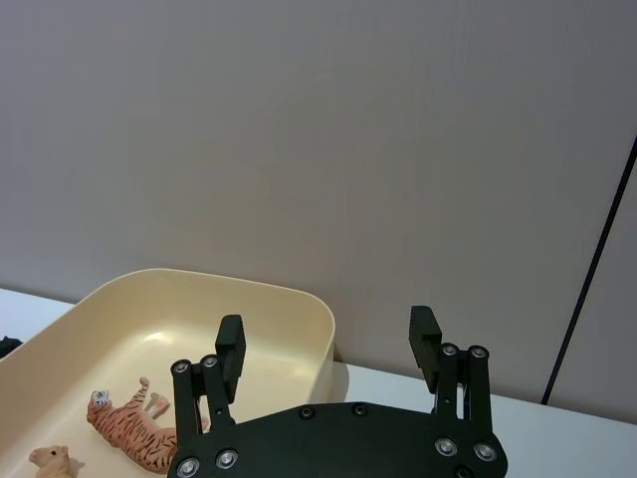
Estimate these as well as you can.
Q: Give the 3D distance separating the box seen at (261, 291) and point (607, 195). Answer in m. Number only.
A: 0.288
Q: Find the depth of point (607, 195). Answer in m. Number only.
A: 0.258
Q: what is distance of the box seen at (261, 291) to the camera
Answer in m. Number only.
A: 0.379
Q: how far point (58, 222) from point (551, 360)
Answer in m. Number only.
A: 0.528
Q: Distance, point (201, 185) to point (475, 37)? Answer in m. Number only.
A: 0.249
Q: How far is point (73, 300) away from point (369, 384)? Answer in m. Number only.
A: 0.400
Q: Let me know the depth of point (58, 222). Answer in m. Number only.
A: 0.446
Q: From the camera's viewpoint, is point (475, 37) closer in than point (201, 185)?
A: Yes.
